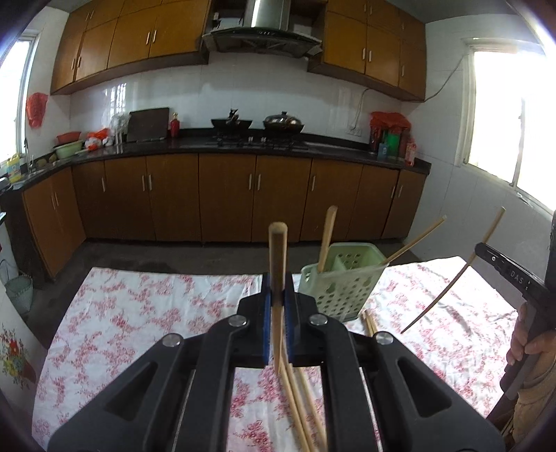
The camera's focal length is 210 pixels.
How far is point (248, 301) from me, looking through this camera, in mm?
88 millimeters.
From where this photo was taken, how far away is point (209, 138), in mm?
It's about 1544 millimeters away.
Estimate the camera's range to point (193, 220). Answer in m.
I'd estimate 1.450 meters.
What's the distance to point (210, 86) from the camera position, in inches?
It's about 58.6 inches away.
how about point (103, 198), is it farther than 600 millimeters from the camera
yes
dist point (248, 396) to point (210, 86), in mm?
Roughly 1992 millimeters in a straight line.
